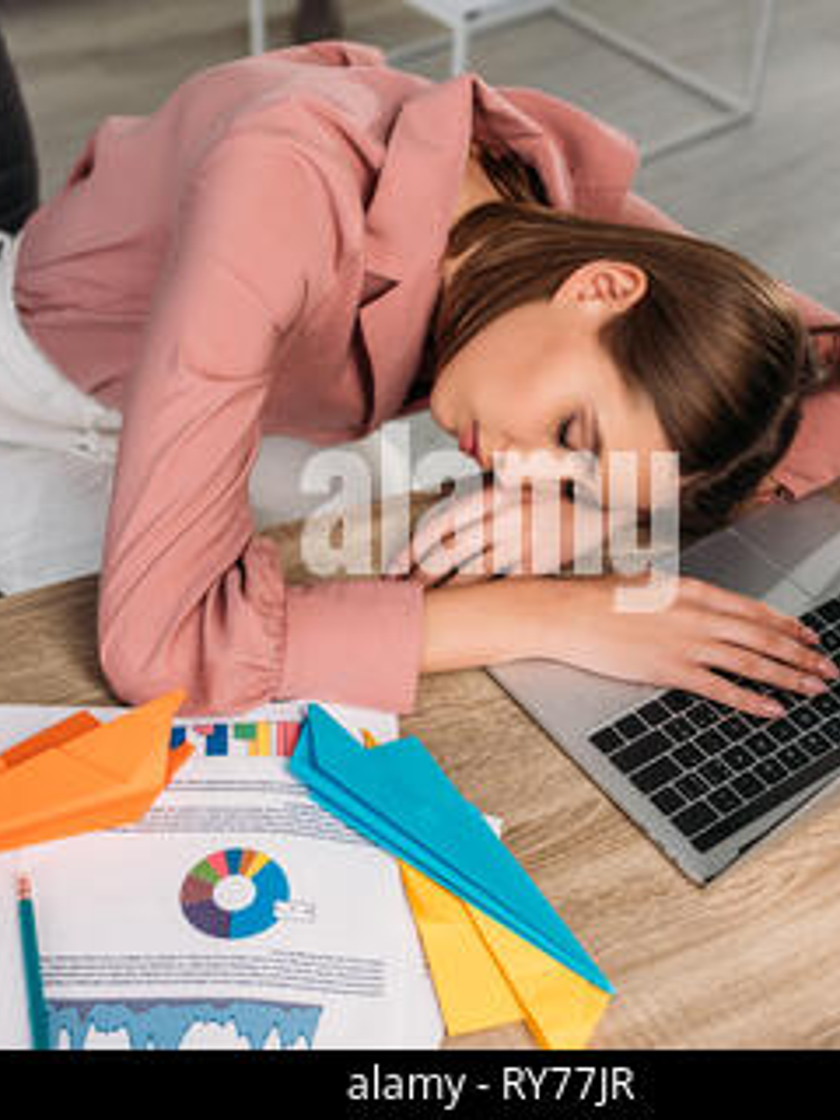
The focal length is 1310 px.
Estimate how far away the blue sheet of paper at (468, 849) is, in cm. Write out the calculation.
Opposite edges: (290, 770), (610, 984)
Actual size ~ 22.5 cm
Size in the image = sqrt((610 - 290)**2 + (984 - 770)**2) = 385 px
Distance from the camera = focal length * actual size / size in the image = 1310 * 22.5 / 385 = 76.6 cm
